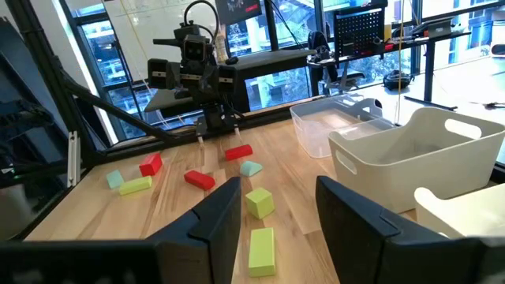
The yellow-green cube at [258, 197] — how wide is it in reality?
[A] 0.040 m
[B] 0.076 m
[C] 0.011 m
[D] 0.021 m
A
